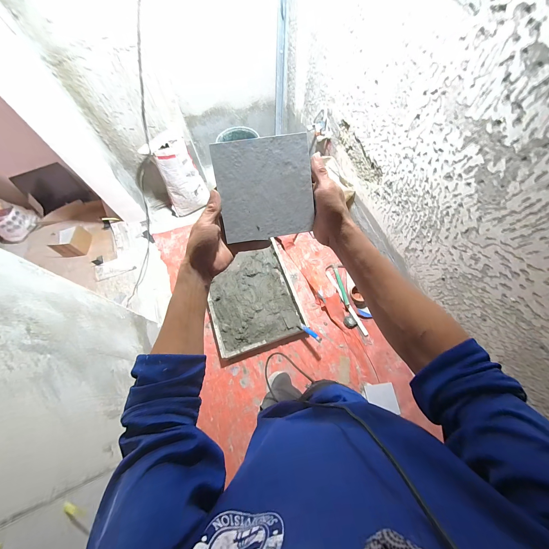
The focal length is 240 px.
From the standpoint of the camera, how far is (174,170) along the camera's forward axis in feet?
5.195

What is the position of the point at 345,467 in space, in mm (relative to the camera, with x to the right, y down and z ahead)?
(93, 250, 314)

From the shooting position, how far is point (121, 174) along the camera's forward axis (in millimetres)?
1606

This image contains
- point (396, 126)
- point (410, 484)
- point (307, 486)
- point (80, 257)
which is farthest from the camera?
point (80, 257)

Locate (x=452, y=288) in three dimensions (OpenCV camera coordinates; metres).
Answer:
(0.741, 0.060, 1.009)

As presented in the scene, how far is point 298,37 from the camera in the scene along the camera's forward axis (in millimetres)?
1436

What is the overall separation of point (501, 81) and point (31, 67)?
5.859 feet

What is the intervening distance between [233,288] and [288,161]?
124.3 centimetres

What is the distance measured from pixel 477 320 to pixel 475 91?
0.771 meters

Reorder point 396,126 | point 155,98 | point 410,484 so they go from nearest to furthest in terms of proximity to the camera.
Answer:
point 410,484 < point 396,126 < point 155,98

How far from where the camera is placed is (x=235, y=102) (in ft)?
5.676

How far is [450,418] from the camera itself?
10.73 inches

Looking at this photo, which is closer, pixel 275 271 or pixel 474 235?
pixel 474 235

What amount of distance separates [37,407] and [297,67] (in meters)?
2.054

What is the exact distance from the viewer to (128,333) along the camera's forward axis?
3.310 ft

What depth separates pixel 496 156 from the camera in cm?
69.3

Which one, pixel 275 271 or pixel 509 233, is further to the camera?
pixel 275 271

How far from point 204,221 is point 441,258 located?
1035 millimetres

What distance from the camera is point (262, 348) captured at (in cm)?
139.6

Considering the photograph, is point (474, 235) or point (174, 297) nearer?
point (174, 297)

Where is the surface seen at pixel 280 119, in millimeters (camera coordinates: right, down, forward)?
(50, -1194, 1866)

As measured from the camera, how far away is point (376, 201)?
1.291m

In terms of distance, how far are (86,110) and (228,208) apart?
1.560 metres
